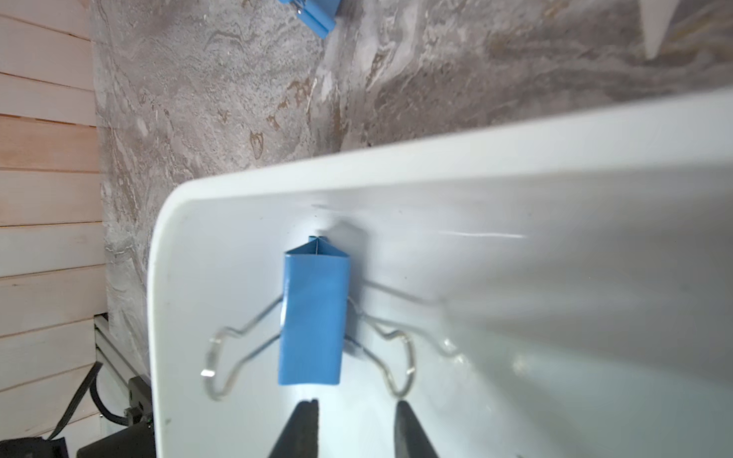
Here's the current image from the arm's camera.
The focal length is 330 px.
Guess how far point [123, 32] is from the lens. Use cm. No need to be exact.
Approx. 34cm.

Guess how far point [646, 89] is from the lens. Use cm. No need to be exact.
Approx. 8cm.

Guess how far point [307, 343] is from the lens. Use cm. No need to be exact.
Approx. 12cm.

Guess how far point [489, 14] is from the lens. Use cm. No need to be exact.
Approx. 10cm.

